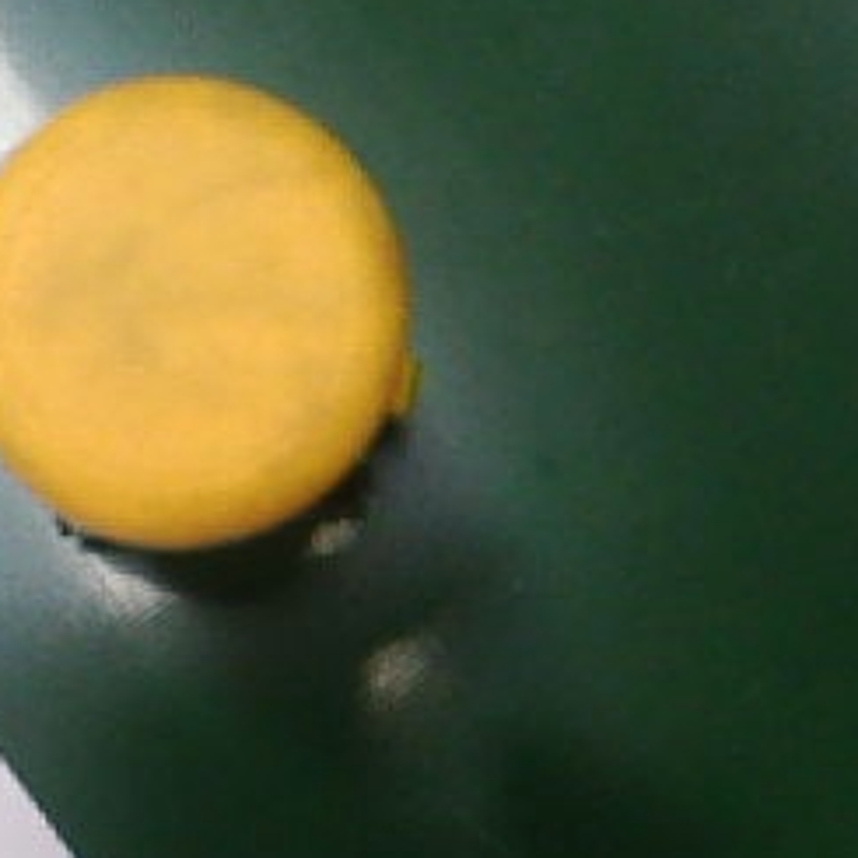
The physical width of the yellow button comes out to 0.04 meters.
